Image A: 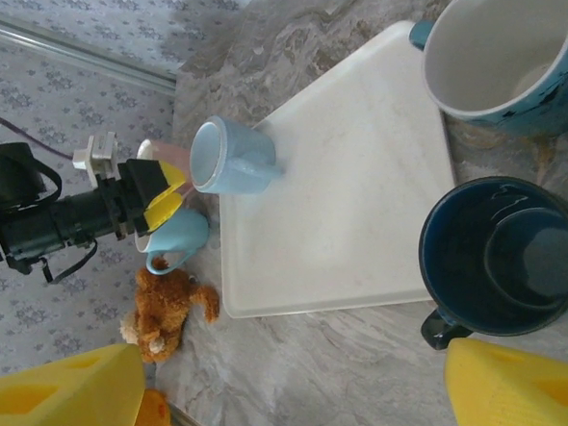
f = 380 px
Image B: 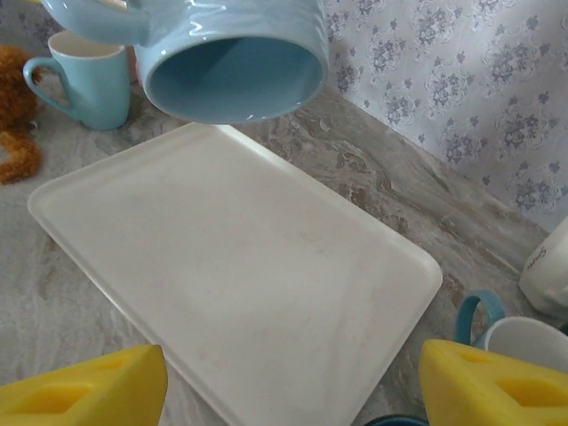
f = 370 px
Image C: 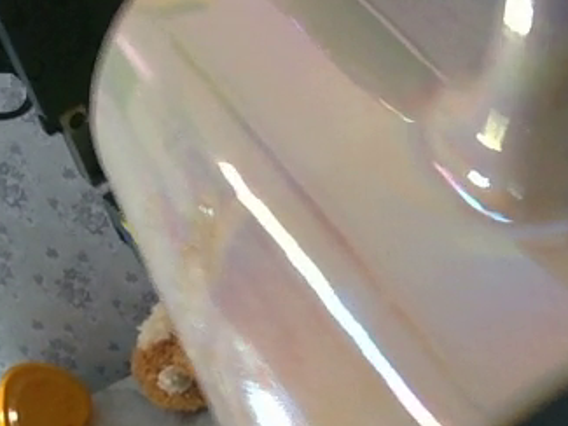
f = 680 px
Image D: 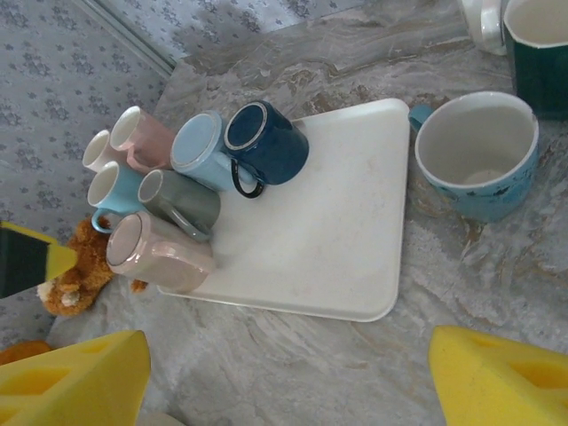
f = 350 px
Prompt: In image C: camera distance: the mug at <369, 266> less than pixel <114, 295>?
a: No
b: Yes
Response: b

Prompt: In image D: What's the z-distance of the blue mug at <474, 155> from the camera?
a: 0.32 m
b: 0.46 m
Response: a

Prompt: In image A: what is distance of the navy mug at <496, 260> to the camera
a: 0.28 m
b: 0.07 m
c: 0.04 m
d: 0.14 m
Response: a

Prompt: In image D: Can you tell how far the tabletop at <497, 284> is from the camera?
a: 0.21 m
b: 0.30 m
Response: b

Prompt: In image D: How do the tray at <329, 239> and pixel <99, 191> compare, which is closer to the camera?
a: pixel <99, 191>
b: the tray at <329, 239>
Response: b

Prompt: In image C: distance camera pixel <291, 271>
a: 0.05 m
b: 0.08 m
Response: b

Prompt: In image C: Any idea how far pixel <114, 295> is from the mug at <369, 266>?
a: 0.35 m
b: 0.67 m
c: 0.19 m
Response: b

